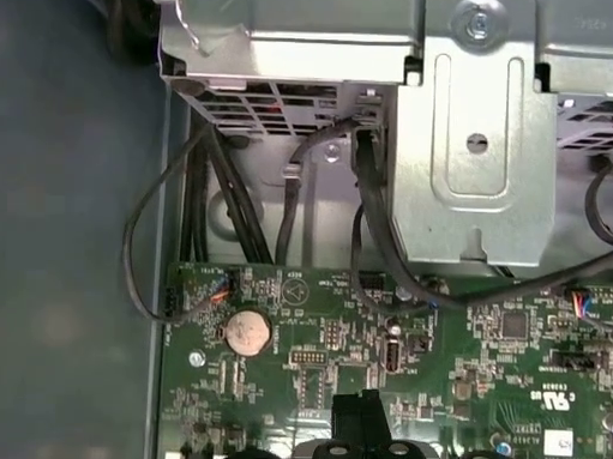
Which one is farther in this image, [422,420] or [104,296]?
[422,420]

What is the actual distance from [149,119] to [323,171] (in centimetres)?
8.4

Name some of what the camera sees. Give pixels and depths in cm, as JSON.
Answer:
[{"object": "silver drive cage", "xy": [466, 103], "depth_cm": 13.8}, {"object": "coin battery", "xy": [246, 332], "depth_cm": 21.7}]

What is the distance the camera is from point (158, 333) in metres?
0.223

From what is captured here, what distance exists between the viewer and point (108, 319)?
175 millimetres

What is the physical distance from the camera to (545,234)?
5.37 inches

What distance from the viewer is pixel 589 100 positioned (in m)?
0.143

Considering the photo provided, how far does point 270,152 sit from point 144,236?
0.246 ft

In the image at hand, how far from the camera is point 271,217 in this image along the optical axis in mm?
241

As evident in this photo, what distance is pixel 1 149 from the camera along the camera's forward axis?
113 mm

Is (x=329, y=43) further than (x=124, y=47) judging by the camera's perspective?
No

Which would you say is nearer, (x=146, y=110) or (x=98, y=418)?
(x=98, y=418)

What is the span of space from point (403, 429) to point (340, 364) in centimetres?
4.0

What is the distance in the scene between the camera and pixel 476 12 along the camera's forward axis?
0.138m

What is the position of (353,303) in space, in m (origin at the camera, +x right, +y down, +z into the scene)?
(0.022, 0.034, 0.221)

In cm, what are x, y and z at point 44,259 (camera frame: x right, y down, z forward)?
(-7.1, 0.8, 13.2)

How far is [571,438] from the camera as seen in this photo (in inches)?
8.42

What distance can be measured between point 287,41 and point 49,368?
0.117m
